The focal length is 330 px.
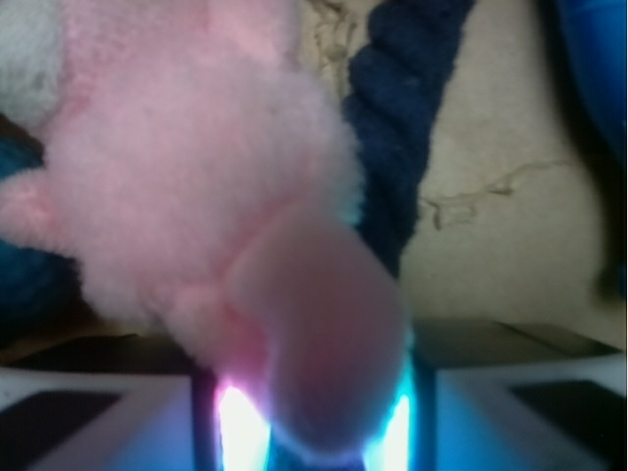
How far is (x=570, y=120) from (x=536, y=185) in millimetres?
20

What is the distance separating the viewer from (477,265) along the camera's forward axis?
0.083 metres

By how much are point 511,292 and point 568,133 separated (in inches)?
1.74

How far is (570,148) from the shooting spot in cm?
7.8

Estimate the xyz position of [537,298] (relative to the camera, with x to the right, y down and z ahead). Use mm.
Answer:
(63, 15, 82)

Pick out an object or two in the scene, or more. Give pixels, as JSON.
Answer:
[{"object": "rope", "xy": [397, 127]}, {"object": "pink plush rabbit", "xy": [197, 167]}]

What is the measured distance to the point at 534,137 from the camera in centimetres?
7.9

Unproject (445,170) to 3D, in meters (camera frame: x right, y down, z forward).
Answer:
(0.038, -0.018, 0.082)

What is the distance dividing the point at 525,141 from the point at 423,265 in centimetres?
4.1

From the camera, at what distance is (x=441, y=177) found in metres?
0.082

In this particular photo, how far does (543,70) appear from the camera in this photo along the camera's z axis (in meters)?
0.078

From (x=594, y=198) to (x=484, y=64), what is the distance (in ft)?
0.150

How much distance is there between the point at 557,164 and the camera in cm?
7.9

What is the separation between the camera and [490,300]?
83 millimetres

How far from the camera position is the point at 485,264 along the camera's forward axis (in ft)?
0.271
